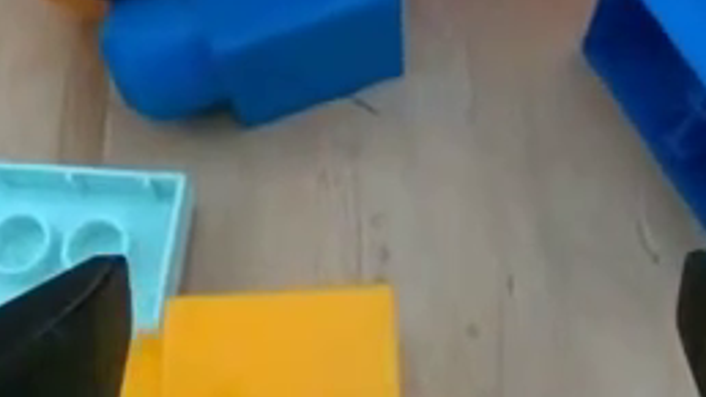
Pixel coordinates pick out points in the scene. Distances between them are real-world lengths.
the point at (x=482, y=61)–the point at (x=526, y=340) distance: 6.2 centimetres
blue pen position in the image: not in this picture
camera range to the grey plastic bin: not visible
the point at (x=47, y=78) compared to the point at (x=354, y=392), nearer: the point at (x=354, y=392)
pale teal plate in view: true
